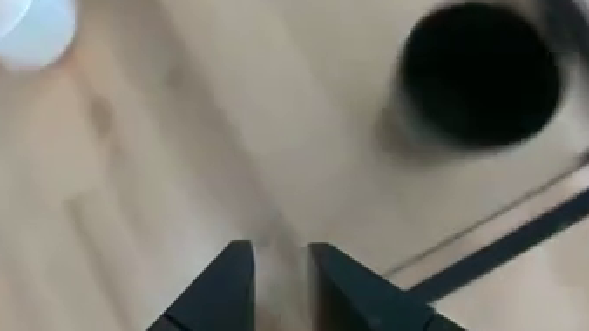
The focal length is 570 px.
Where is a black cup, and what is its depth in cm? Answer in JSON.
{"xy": [480, 82], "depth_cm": 29.5}
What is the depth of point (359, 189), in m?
0.394
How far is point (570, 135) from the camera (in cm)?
38.7
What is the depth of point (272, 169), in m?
0.404
